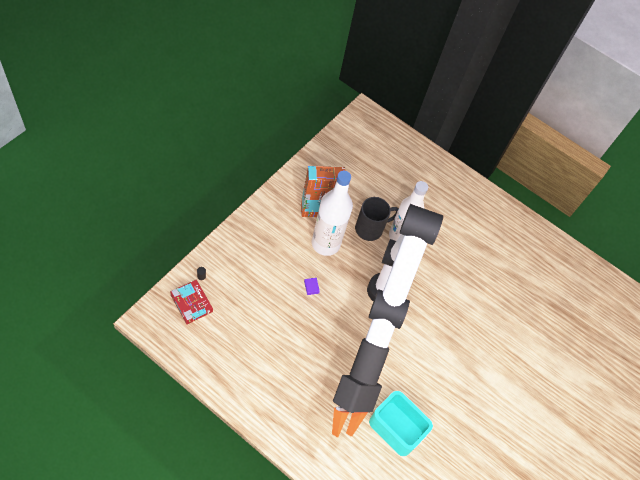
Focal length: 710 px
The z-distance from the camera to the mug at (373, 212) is 1.85 metres.
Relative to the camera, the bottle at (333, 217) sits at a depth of 1.64 metres.
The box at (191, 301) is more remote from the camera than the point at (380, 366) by 0.32 metres.
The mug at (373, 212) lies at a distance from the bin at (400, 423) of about 0.55 metres.
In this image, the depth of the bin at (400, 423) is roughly 1.61 metres.
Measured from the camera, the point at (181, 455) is 2.34 metres away.
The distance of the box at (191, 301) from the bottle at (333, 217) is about 0.39 metres.
